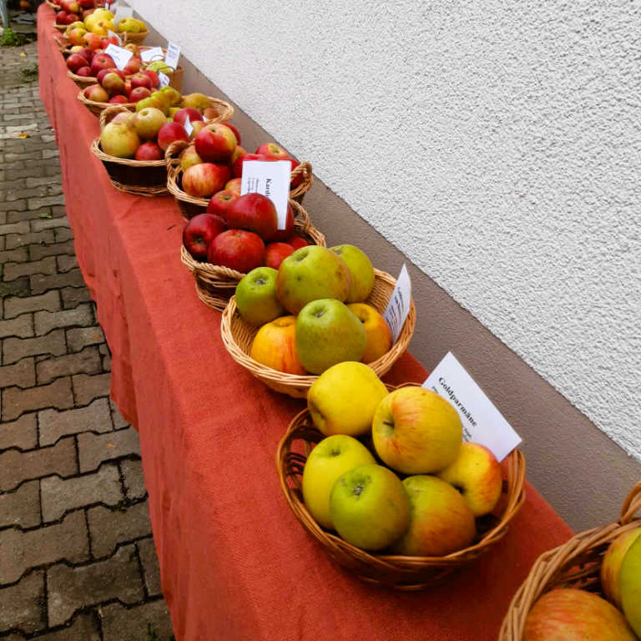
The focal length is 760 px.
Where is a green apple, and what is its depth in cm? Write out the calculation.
Pixel: (330, 472)
Edges: (310, 513), (349, 436)
Apparent size = sqrt((349 - 310)**2 + (513 - 436)**2) = 86 px
Physical size ~ 8.1 cm
Depth = focal length * physical size / apparent size = 760 * 8.1 / 86 = 71.6 cm
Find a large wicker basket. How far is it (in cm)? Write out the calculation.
Pixel: (388, 562)
Edges: (281, 488), (490, 547)
Apparent size = sqrt((490 - 281)**2 + (547 - 488)**2) = 217 px
Physical size ~ 19.6 cm
Depth = focal length * physical size / apparent size = 760 * 19.6 / 217 = 68.6 cm
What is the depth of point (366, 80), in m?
1.095
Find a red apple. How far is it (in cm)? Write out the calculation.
Pixel: (237, 250)
Edges: (209, 249), (264, 253)
Apparent size = sqrt((264 - 209)**2 + (253 - 249)**2) = 55 px
Physical size ~ 7.3 cm
Depth = focal length * physical size / apparent size = 760 * 7.3 / 55 = 100.9 cm
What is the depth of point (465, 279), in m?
0.969
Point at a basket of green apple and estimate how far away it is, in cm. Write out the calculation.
Pixel: (393, 481)
Edges: (295, 419), (495, 542)
Apparent size = sqrt((495 - 295)**2 + (542 - 419)**2) = 235 px
Physical size ~ 21.9 cm
Depth = focal length * physical size / apparent size = 760 * 21.9 / 235 = 70.8 cm
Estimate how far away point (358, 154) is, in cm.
116.3
